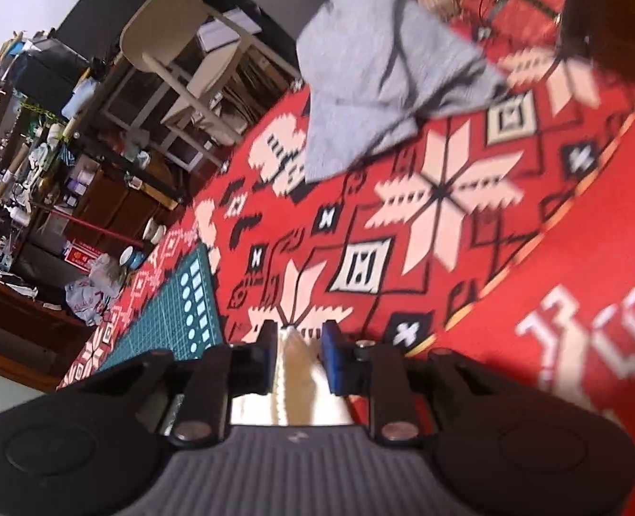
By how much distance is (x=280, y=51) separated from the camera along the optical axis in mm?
1468

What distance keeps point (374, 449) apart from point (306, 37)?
12.90 inches

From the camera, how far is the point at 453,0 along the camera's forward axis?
770 mm

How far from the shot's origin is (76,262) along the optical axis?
190.6cm

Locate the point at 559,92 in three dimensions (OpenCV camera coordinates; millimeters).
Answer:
(147, -96, 157)

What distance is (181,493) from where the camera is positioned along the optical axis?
1.56 inches

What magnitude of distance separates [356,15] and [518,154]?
0.535ft

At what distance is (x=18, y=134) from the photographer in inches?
56.82

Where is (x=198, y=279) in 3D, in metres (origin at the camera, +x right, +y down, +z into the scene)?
(-0.116, 0.021, 0.329)

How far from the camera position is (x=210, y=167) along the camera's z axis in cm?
175.5

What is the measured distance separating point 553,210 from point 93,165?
6.663ft

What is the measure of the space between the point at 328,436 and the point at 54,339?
3.174 meters

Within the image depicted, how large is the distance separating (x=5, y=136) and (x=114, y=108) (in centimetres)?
82.0

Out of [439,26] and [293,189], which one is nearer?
[439,26]

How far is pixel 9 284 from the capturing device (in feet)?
5.231

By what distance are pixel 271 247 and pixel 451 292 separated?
14.8cm

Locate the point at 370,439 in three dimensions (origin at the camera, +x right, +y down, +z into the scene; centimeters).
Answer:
(1.0, 3.2, 5.6)

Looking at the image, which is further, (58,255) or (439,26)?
(58,255)

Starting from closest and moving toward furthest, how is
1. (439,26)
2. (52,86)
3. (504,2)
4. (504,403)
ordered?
(504,403) → (439,26) → (504,2) → (52,86)

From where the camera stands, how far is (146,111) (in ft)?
5.413

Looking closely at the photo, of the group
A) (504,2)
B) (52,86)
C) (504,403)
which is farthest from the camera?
(52,86)

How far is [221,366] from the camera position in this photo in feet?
0.266

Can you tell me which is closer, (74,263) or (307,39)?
(307,39)
